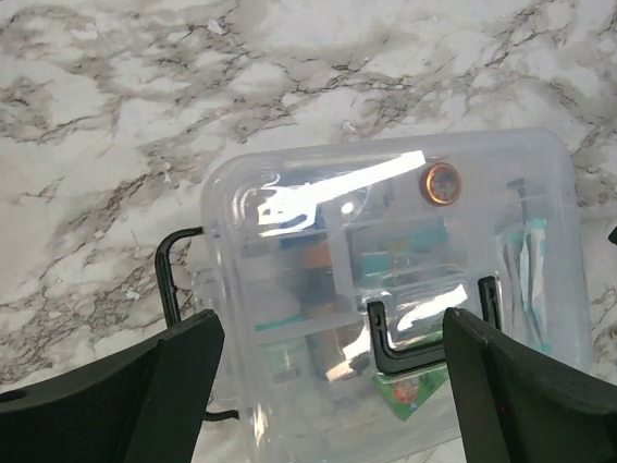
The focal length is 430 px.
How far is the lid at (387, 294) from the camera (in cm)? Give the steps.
True span ≈ 16.8 cm
Opposite edges: (369, 142), (406, 454)
Apparent span = √((406 - 369)² + (454 - 142)²) = 314 px
Depth = focal length · true span / apparent span = 430 · 16.8 / 314 = 23.0 cm
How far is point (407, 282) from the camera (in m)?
0.225
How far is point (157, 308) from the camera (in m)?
0.304
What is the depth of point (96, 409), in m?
0.076
